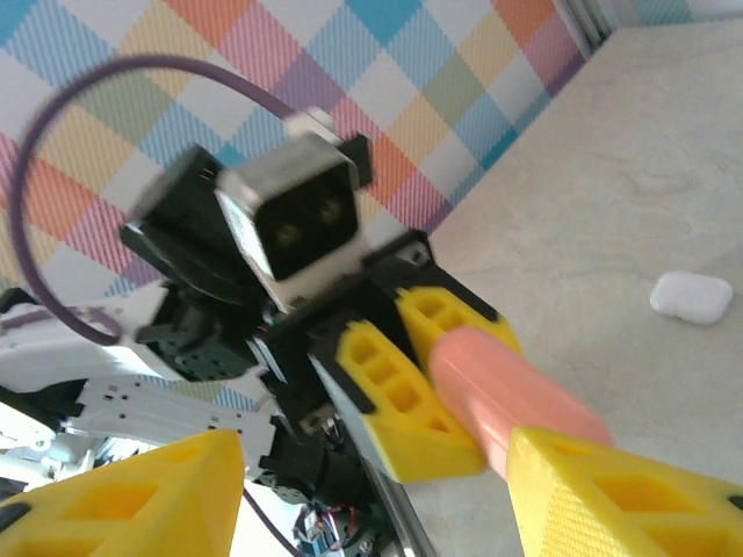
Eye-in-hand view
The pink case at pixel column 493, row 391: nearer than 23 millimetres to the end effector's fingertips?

No.

